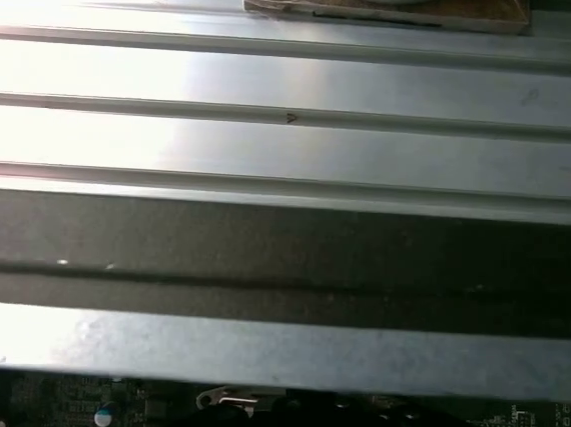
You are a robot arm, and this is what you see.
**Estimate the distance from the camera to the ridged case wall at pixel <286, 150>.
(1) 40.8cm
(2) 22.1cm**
(2)

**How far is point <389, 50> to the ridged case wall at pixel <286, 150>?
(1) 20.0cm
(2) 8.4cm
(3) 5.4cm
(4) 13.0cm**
(2)

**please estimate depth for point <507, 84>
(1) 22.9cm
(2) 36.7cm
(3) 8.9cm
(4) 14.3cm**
(1)

